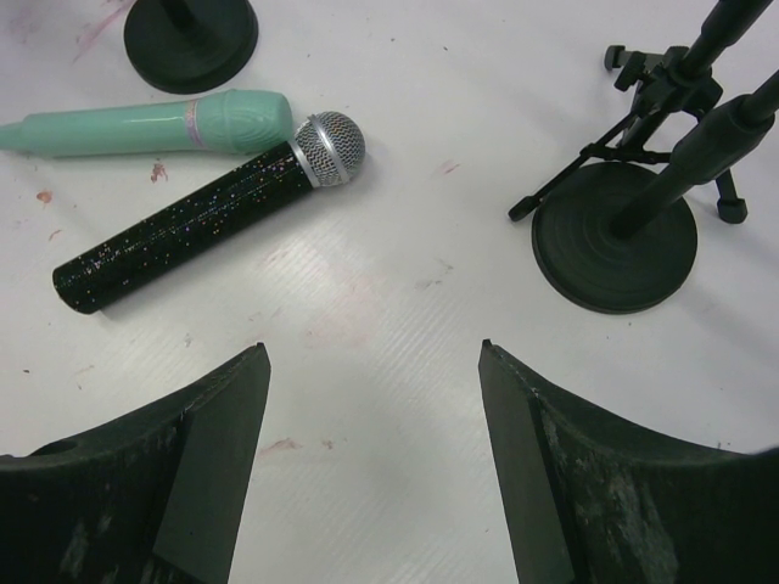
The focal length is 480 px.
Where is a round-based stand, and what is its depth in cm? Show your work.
Location: (610, 274)
Opposite edges: (561, 185), (670, 295)
Size in pixels = √((670 - 561)² + (295 - 185)²) = 155 px
Actual size ≈ 10.3 cm
Distance = focal length · actual size / size in pixels = 480 · 10.3 / 155 = 31.9 cm
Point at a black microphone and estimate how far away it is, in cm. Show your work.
Location: (325, 152)
Opposite edges: (69, 304), (359, 130)
Size in pixels = √((359 - 69)² + (304 - 130)²) = 338 px
Actual size ≈ 22.7 cm
Distance = focal length · actual size / size in pixels = 480 · 22.7 / 338 = 32.2 cm
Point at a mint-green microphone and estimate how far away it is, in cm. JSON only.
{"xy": [236, 121], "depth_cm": 33.2}
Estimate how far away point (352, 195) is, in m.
0.358
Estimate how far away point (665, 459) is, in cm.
6.2
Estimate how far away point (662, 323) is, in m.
0.323
